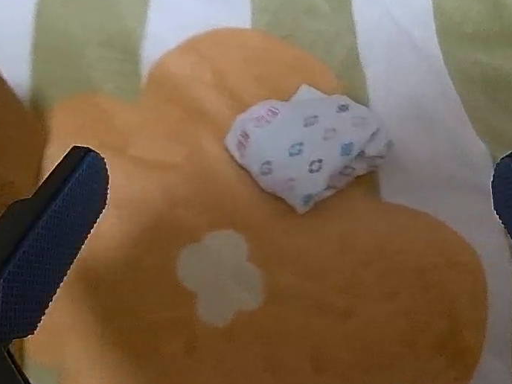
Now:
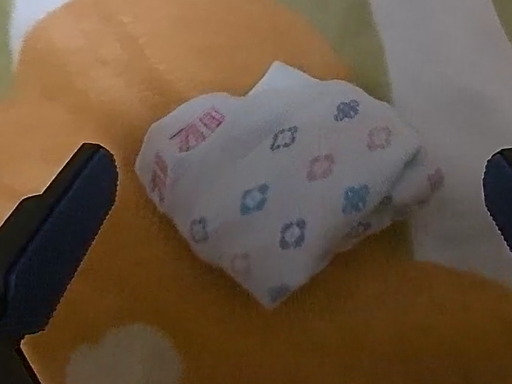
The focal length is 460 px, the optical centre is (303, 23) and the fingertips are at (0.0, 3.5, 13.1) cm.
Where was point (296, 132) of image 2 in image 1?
[317, 118]
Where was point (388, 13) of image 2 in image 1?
[370, 57]
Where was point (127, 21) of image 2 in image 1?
[214, 59]
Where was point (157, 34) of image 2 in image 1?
[233, 67]
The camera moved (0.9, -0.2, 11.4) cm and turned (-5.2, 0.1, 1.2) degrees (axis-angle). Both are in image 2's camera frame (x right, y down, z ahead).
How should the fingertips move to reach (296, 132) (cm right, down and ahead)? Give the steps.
Same point in image 1: (317, 118)
Lens distortion: small
Corrected for the turn = (317, 118) rotated by (5.2, -0.1, -1.2) degrees = (318, 75)
Disparity in y = 75 - 132 = -57 px
Pixels from centre = 75 - 23 = 52 px
Depth = (focal length * move down - pixels from centre * move ahead) / disparity = (460 * (-0.2) - 52 * 11.4) / (-57) = (-92 - 592.8) / (-57) = -684.8 / (-57) = 12.0 cm
Right of the camera = (x - centre x) * depth / focal length = (296 - 303) * 12.0 / 460 = -0.2 cm
Down from the camera = (y - centre y) * depth / focal length = (132 - 23) * 12.0 / 460 = 2.8 cm
From the fingertips = (right, down, depth) - fingertips = (-0.2, 2.8, 12.0) - (0.0, 3.5, 13.1) = (-0.2, -0.7, -1.1) cm
Between the fingers? yes
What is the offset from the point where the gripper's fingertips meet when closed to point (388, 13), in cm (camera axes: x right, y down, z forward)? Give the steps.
Same point in image 1: (370, 57)
Lens distortion: small
Corrected for the turn = (370, 57) rotated by (5.2, -0.1, -1.2) degrees = (369, 14)
Disparity in x = 369 - 388 = -19 px
Pixels from centre = 369 - 303 = 66 px
Depth = (focal length * move right - pixels from centre * move ahead) / disparity = (460 * 0.9 - 66 * 11.4) / (-19) = (414 - 752.4) / (-19) = -338.4 / (-19) = 17.8 cm
Right of the camera = (x - centre x) * depth / focal length = (388 - 303) * 17.8 / 460 = 3.3 cm
Down from the camera = (y - centre y) * depth / focal length = (13 - 23) * 17.8 / 460 = -0.4 cm
From the fingertips = (right, down, depth) - fingertips = (3.3, -0.4, 17.8) - (0.0, 3.5, 13.1) = (3.3, -3.9, 4.7) cm
Between the fingers? no
